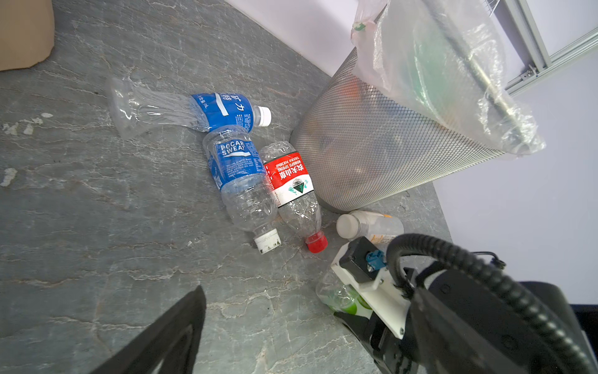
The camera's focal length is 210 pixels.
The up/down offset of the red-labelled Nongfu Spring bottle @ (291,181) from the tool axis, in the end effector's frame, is 49 mm down.
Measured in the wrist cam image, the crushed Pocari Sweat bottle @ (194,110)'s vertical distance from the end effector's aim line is 45 mm up.
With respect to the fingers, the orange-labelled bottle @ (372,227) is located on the right.
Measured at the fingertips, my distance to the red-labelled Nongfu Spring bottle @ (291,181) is 228 mm.
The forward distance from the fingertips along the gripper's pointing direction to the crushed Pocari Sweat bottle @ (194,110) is 231 mm.
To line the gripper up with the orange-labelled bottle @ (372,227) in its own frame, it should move 131 mm to the right and 148 mm down.
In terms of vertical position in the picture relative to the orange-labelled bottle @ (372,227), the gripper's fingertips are further down.
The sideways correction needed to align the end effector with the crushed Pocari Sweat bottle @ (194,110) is 141 mm to the left.
